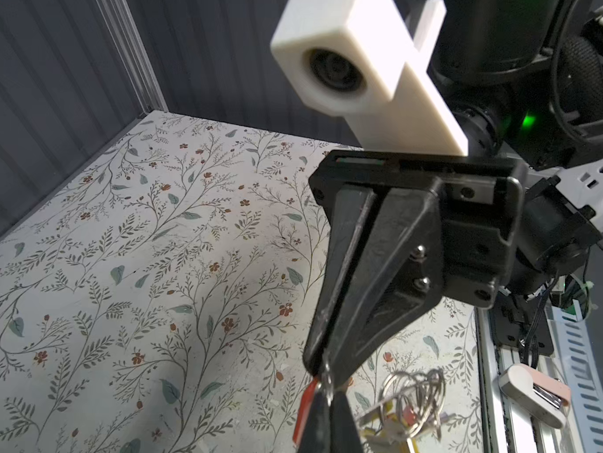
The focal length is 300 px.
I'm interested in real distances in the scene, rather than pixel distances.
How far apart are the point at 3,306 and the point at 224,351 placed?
303 mm

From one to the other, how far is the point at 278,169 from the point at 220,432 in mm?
409

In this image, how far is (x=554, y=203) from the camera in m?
0.296

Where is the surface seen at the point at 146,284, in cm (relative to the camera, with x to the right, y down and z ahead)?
(-21.4, 7.7, 43.4)

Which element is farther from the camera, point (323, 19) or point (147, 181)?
point (147, 181)

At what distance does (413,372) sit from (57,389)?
0.406m

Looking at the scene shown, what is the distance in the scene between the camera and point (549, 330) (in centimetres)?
35.1

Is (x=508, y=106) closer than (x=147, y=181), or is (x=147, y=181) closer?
(x=508, y=106)

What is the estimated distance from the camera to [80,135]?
626 millimetres

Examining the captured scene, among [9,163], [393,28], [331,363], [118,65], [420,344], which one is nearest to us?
[393,28]

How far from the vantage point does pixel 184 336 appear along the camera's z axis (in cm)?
38.2

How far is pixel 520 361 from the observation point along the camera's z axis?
0.333 metres

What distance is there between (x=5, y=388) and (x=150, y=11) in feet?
2.055

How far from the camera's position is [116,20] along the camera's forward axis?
642 mm

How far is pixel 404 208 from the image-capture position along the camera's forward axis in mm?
123

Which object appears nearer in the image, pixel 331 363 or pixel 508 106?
pixel 331 363

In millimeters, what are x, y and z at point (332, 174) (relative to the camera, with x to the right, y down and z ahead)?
(17, -25, 158)

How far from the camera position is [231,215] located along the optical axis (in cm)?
51.1

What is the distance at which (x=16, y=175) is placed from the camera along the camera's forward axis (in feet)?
1.755

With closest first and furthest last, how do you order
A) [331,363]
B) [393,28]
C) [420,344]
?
[393,28] < [331,363] < [420,344]

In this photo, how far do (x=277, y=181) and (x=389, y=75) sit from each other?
477 mm

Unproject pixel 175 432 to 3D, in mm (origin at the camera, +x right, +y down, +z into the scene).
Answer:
(-130, 202, 315)
